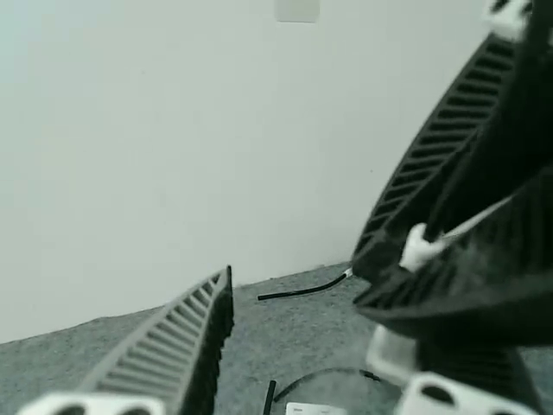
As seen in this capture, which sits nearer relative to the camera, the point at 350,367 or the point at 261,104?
the point at 350,367

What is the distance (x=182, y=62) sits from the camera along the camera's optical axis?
1.432 ft

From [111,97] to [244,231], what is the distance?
225mm

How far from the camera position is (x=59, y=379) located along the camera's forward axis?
1.317 ft

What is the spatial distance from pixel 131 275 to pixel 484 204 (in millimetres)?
469

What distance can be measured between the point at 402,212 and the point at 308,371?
321mm

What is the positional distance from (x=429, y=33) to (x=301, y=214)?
292 mm

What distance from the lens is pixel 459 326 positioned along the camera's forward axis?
67 millimetres

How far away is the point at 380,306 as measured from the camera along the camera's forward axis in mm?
85

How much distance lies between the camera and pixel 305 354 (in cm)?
40.1

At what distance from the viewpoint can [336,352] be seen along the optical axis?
0.400 m

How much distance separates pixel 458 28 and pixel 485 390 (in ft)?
1.855

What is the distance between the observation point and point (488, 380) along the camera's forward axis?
7.6 centimetres

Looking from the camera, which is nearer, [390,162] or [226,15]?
[226,15]

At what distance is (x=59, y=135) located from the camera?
16.62 inches

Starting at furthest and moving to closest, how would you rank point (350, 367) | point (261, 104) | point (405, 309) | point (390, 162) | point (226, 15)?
1. point (390, 162)
2. point (261, 104)
3. point (226, 15)
4. point (350, 367)
5. point (405, 309)

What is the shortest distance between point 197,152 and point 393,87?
10.74 inches

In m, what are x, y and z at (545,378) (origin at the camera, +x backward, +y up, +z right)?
(-0.343, -0.151, 0.240)

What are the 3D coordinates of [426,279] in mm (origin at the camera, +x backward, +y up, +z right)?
(-78, -14, 30)

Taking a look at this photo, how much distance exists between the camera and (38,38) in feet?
1.282

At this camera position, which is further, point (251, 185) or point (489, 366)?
point (251, 185)

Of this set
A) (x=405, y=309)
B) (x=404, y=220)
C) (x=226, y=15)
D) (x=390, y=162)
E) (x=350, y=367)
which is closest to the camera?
(x=405, y=309)

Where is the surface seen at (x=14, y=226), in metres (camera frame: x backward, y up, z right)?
(-0.435, -0.021, -0.290)
